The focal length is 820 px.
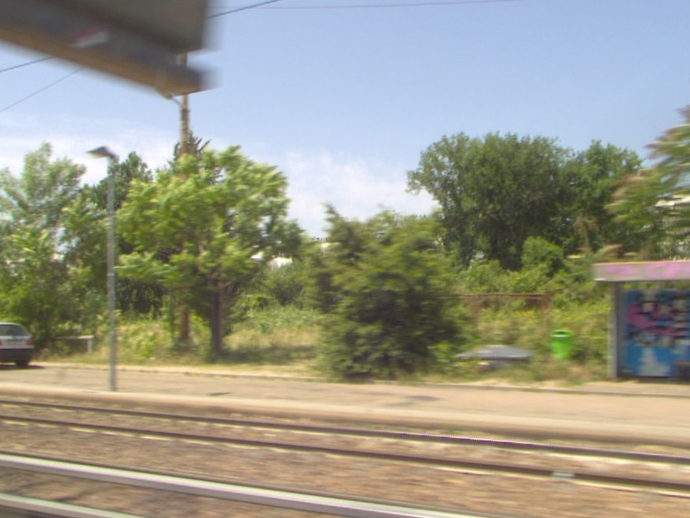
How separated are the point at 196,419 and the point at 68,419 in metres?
1.87

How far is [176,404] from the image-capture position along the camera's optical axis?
13083 mm

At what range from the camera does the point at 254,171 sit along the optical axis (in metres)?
23.9

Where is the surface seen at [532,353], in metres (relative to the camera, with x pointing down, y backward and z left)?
(2.03, -18.21, -4.14)

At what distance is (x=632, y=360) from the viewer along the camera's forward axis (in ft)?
59.3

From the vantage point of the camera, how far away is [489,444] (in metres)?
9.84

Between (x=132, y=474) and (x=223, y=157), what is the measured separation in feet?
55.7

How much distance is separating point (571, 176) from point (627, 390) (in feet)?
168

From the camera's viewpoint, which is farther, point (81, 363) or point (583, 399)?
point (81, 363)

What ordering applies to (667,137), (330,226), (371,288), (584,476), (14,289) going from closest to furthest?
(584,476) → (667,137) → (371,288) → (330,226) → (14,289)

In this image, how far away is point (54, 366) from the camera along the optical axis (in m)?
24.0

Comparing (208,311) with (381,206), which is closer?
(381,206)

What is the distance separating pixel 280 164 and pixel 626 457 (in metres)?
16.7

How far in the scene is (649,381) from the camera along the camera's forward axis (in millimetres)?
17732

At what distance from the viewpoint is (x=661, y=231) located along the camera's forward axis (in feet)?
61.1

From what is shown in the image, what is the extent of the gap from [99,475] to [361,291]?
39.3 feet

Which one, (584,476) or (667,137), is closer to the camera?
(584,476)

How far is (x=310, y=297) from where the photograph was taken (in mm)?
20813

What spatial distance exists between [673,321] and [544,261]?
40242 millimetres

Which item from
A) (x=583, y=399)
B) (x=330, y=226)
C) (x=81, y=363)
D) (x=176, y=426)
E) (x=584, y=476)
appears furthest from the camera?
(x=81, y=363)

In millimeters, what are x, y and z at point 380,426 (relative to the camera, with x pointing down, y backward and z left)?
(2206, -11034, -481)

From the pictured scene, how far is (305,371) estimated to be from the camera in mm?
20987

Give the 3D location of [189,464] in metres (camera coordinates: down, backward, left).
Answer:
(2.13, -8.61, 1.68)
